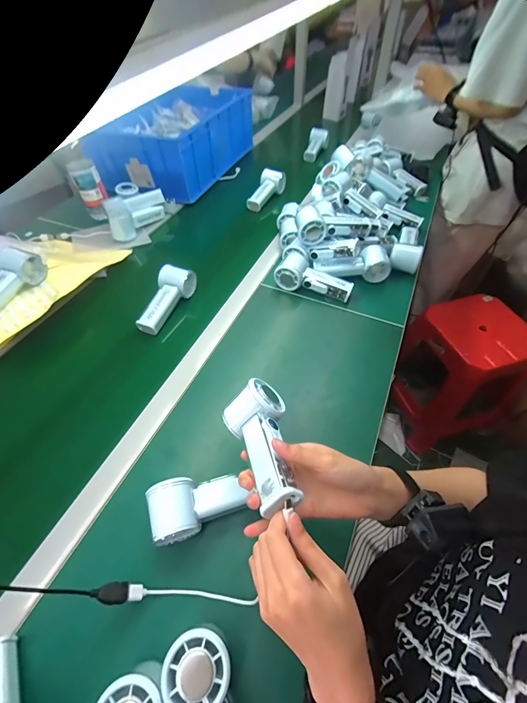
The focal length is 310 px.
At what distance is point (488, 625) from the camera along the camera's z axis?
0.239 m

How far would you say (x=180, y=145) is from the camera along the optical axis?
0.784m

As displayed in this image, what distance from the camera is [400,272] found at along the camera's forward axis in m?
0.678

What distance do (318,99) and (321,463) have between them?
2093mm

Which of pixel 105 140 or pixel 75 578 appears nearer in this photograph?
pixel 75 578

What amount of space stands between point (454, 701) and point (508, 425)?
1.043m

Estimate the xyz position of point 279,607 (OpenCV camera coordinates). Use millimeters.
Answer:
(12, 185, 226)

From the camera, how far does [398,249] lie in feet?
2.178

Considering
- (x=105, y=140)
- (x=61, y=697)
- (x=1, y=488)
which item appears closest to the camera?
(x=61, y=697)

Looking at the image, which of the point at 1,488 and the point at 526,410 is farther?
the point at 526,410

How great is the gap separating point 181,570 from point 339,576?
202 millimetres

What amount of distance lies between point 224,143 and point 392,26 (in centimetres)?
94.0

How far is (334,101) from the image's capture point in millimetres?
1308

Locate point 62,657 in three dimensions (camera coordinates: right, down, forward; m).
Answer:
(-0.205, 0.313, 0.319)

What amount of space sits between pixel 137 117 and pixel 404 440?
146.4 centimetres

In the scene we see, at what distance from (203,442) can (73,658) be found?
9.87 inches

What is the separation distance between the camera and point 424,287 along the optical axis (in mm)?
1186

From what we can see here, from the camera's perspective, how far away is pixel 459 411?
3.456 feet

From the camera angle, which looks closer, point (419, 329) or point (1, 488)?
point (1, 488)

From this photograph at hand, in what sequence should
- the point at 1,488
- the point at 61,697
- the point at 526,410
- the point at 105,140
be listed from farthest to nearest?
the point at 526,410, the point at 105,140, the point at 1,488, the point at 61,697

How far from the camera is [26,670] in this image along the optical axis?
1.001ft

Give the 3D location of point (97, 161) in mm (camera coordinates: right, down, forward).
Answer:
(-481, -551, 905)

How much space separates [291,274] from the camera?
61.5 centimetres
